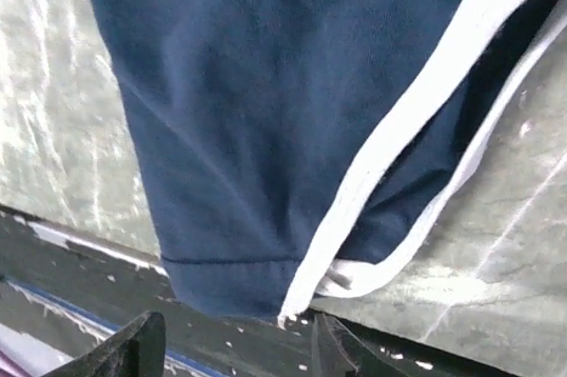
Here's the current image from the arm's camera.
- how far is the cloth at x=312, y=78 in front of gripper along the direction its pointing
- Roughly 1.7 inches.
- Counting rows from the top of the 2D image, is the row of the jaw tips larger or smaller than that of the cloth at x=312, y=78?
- The row number is larger for the jaw tips.
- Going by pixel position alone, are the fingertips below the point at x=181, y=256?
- Yes.
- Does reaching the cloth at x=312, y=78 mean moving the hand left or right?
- Right, judging by the image.
